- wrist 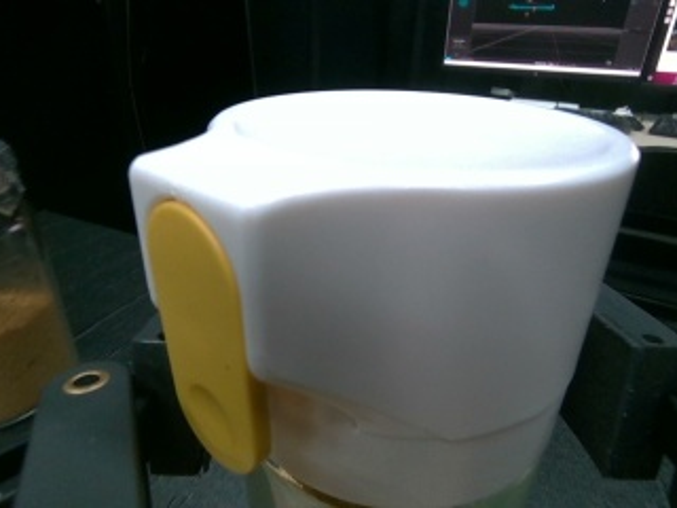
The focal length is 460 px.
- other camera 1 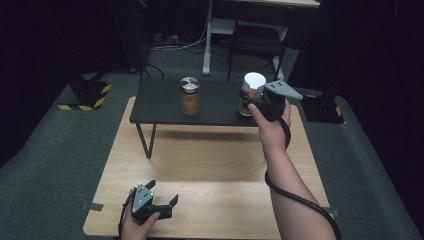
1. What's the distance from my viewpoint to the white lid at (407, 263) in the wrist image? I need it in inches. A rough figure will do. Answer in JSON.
{"result_in": 2}
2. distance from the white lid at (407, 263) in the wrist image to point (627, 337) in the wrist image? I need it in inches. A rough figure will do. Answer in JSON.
{"result_in": 2}
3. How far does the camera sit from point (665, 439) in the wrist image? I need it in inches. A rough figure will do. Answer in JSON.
{"result_in": 3}
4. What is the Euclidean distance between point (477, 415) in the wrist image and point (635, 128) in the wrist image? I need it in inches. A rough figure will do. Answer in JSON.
{"result_in": 68}
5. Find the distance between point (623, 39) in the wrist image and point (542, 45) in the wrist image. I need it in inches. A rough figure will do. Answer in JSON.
{"result_in": 11}
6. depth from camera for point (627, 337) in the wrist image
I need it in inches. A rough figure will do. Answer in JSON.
{"result_in": 3}
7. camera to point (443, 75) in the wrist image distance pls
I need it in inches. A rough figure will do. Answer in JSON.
{"result_in": 87}
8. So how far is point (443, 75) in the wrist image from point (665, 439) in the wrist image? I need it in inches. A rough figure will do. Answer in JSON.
{"result_in": 93}
